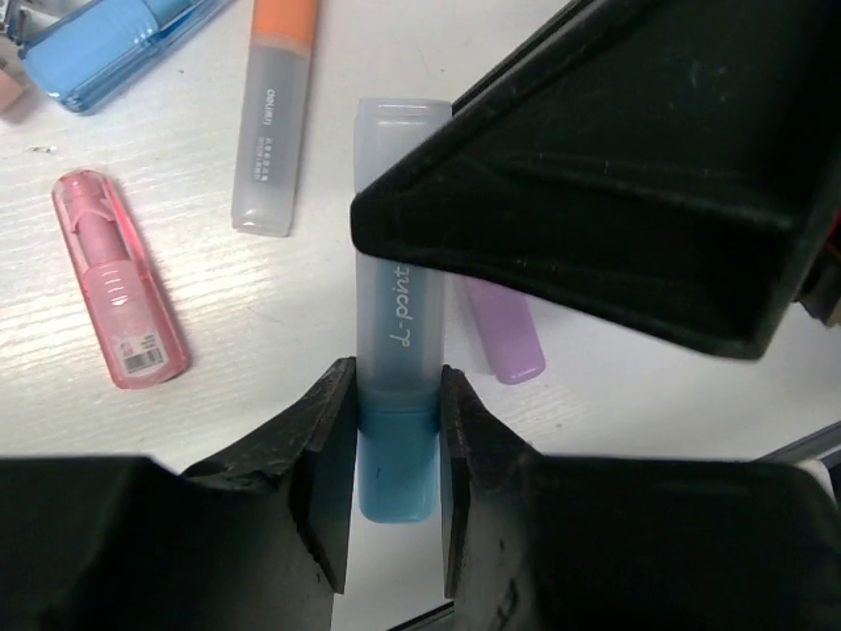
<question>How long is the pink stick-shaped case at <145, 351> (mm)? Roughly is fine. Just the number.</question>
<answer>84</answer>
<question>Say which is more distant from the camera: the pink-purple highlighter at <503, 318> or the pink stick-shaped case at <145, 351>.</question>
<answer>pink-purple highlighter</answer>
